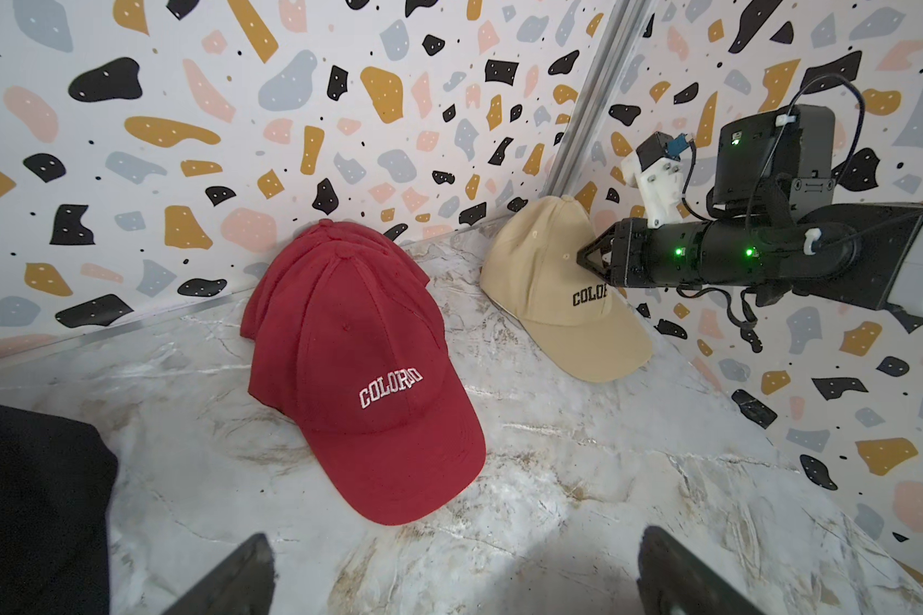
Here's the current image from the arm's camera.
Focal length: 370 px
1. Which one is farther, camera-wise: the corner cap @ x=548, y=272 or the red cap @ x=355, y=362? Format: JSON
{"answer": "corner cap"}
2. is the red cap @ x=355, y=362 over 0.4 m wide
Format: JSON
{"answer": false}
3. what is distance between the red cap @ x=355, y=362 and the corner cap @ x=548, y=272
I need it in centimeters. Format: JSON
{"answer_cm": 27.1}
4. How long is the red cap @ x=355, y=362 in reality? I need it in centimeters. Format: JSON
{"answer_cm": 26.8}
